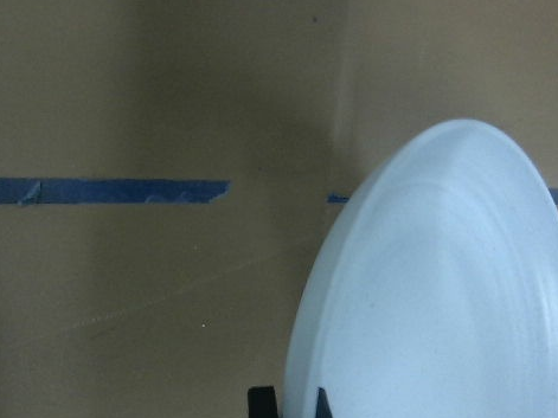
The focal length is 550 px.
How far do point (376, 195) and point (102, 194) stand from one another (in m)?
0.107

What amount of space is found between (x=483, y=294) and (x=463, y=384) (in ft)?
0.130

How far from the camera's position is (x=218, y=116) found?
0.230 m

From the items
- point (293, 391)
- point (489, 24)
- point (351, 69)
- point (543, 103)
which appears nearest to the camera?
point (293, 391)

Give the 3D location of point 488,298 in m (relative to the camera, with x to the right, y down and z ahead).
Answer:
(0.092, 0.040, 0.247)

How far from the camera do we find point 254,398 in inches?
5.79

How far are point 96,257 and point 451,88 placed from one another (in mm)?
189

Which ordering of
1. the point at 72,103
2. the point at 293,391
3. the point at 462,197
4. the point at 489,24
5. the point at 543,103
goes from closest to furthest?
the point at 293,391 < the point at 72,103 < the point at 462,197 < the point at 489,24 < the point at 543,103

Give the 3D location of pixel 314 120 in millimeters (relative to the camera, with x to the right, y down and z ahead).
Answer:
(16, -40, 250)

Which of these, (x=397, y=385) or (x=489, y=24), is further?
(x=489, y=24)

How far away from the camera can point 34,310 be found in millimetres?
211

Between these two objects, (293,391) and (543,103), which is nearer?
(293,391)

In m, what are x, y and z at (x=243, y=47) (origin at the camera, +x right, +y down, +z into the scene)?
(-0.015, -0.067, 0.229)

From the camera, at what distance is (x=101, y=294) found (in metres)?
0.222

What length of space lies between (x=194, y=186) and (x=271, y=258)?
0.051m

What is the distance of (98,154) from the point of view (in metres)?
0.211

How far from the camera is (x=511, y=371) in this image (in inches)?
9.99

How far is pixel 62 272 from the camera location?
0.213m

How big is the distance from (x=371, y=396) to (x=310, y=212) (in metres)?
0.090

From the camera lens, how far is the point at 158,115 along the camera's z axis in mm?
218

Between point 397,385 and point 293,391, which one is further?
point 397,385

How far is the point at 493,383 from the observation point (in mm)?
248

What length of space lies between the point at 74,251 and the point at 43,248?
12mm
